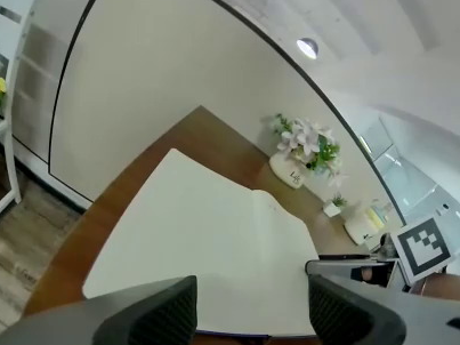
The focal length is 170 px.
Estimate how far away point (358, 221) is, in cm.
63.1
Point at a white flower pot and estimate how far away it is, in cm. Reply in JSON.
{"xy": [291, 171], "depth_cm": 47.1}
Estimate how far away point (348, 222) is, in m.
0.674
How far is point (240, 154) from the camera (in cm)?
40.1
